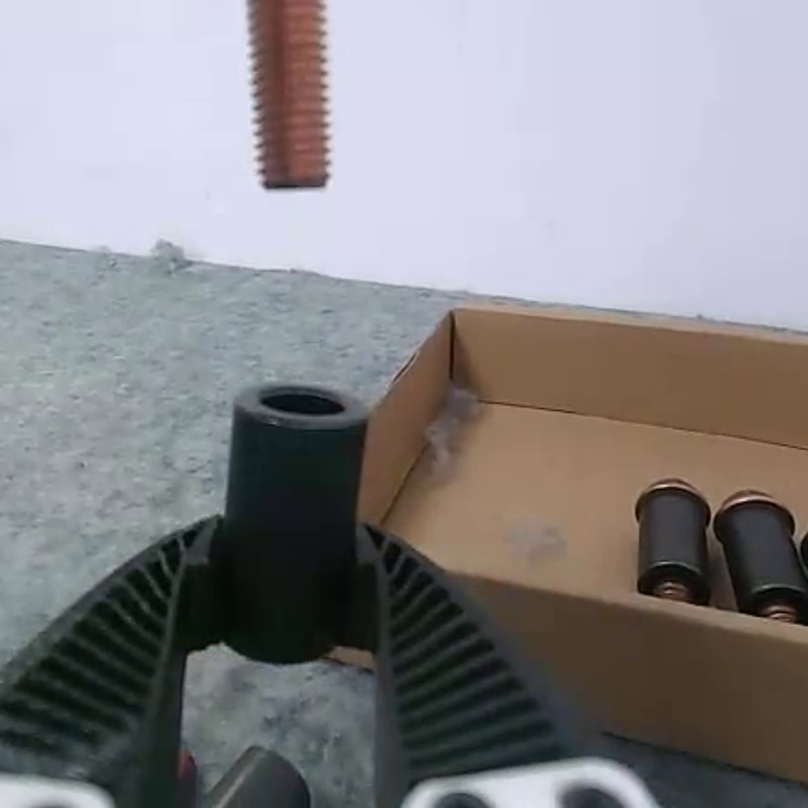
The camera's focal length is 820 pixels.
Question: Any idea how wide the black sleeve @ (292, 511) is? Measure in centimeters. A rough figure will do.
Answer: 2

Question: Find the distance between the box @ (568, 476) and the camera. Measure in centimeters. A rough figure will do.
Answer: 30

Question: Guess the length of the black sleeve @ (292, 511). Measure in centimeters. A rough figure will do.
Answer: 4

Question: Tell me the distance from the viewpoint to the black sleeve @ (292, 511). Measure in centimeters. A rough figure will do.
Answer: 11

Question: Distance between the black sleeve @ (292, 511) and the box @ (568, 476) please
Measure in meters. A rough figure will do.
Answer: 0.21

